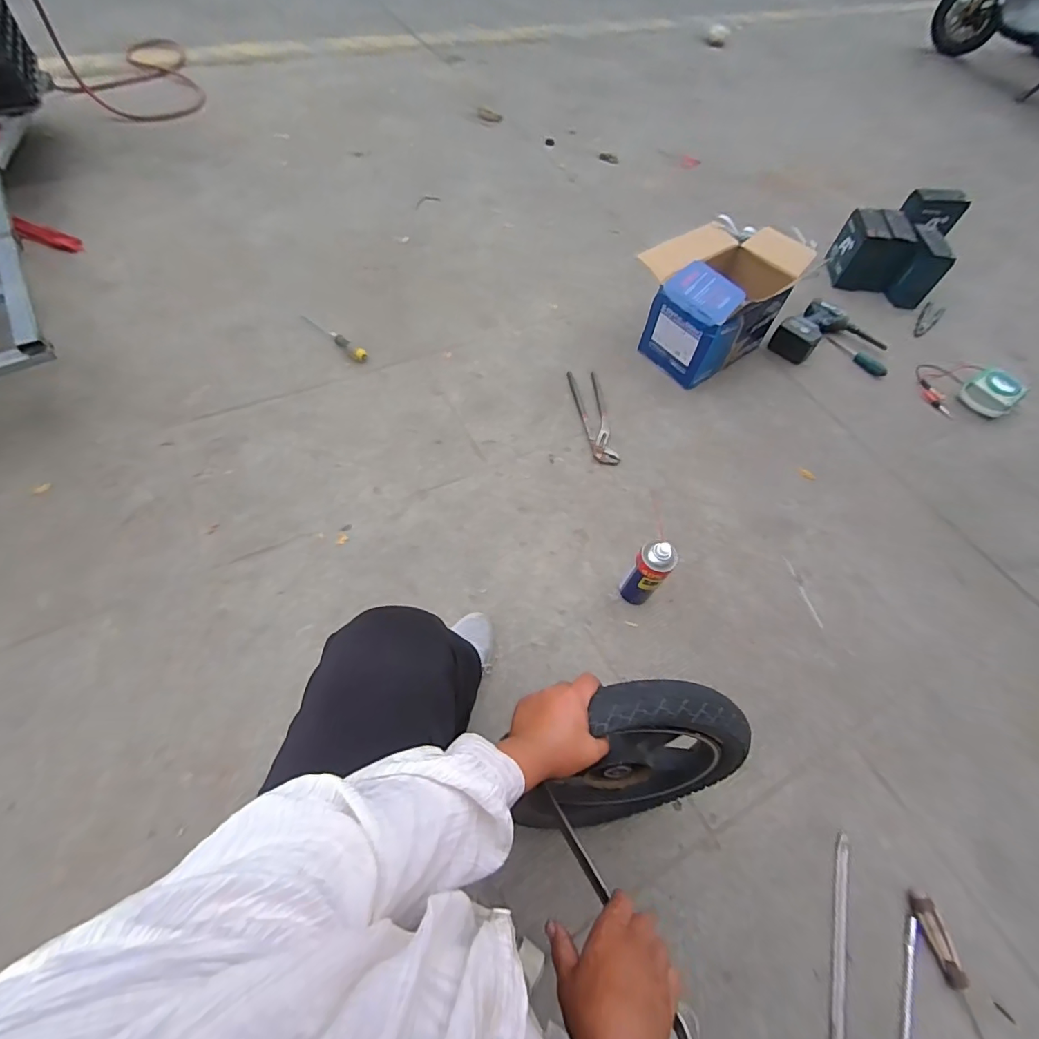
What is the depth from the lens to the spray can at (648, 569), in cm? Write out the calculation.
Edges: (670, 543), (624, 601)
Real size across the line of sight: about 13.4 cm
Apparent size = sqrt((670 - 624)^2 + (601 - 543)^2) = 74 px
Focal length: about 490 px
Distance from the camera = focal length * real size / apparent size = 490 * 13.4 / 74 = 88.7 cm
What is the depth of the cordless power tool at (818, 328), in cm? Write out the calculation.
Edges: (769, 350), (871, 335)
Real size across the line of sight: about 29.3 cm
Apparent size = sqrt((871 - 769)^2 + (350 - 335)^2) = 103 px
Distance from the camera = focal length * real size / apparent size = 490 * 29.3 / 103 = 139.4 cm
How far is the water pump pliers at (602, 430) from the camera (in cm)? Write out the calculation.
Edges: (570, 371), (599, 464)
Real size across the line of sight: about 23.9 cm
Apparent size = sqrt((599 - 570)^2 + (464 - 371)^2) = 97 px
Distance from the camera = focal length * real size / apparent size = 490 * 23.9 / 97 = 120.7 cm
